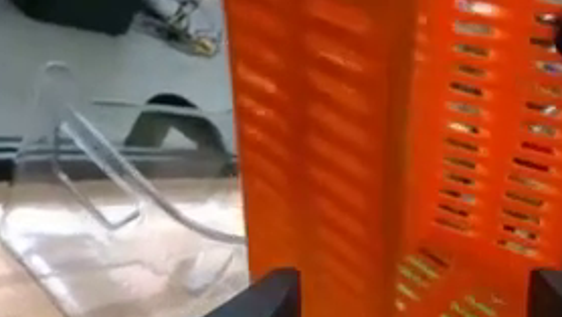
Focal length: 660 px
Question: Give the depth of pixel <364, 140> relative to the camera. (Unit: centimeters) A rough figure will do. Reply in plain English.
Answer: Pixel <364, 140> is at a depth of 12 centimetres.

Question: Camera distance of pixel <518, 170>? (Unit: centimeters) A rough figure will do. Reply in plain English.
Answer: Relative to the camera, pixel <518, 170> sits at a depth of 21 centimetres.

Question: What distance is there between pixel <87, 208> and pixel <45, 297>? (Unit: centimeters) A rough figure will do. Reply in plain English.
Answer: From pixel <87, 208> to pixel <45, 297> it is 11 centimetres.

Question: What is the distance between the camera and pixel <217, 283>? (Unit: centimeters) A rough figure will do. Reply in plain English.
Answer: Pixel <217, 283> lies at roughly 50 centimetres from the camera.

Question: Check which of pixel <265, 241> and pixel <87, 208> is farther from the camera. Reply in plain English.
Answer: Ranking pixel <265, 241> and pixel <87, 208> by depth, the farther comes out as pixel <87, 208>.

Question: Work out which of pixel <45, 297> and pixel <429, 154> is closer to the camera. Reply in plain English.
Answer: Depth-wise, of pixel <45, 297> and pixel <429, 154>, the nearer is pixel <429, 154>.

Question: How long would a straight line from pixel <265, 241> to pixel <518, 170> be? (Unit: centimeters) A rough figure will do. Reply in plain English.
Answer: The estimated distance from pixel <518, 170> to pixel <265, 241> is 10 centimetres.

